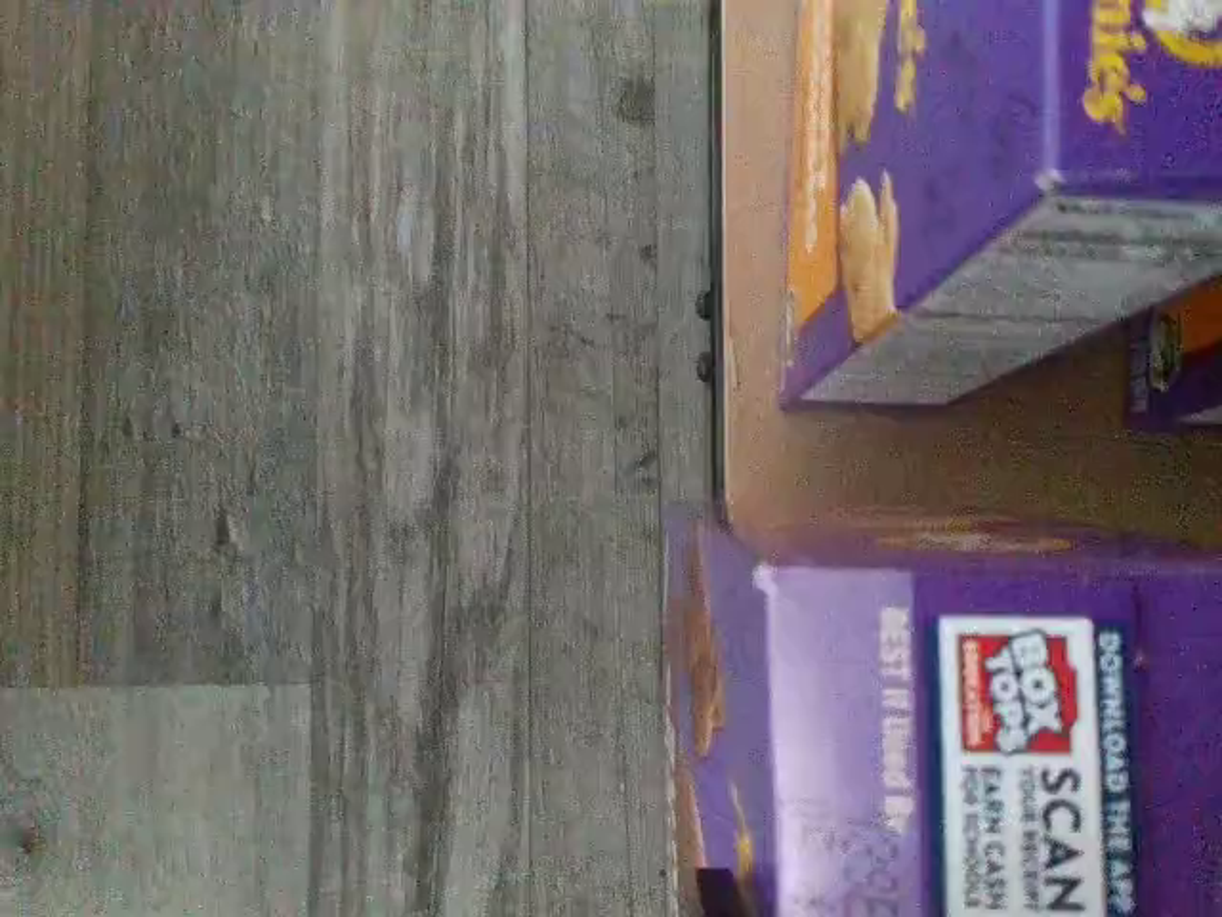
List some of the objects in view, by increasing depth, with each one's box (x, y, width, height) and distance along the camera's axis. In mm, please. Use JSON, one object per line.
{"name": "purple cracker box", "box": [781, 0, 441, 407], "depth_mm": 173}
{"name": "purple cracker box", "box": [1128, 279, 94, 151], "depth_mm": 324}
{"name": "brown cardboard box", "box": [722, 0, 500, 544], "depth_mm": 351}

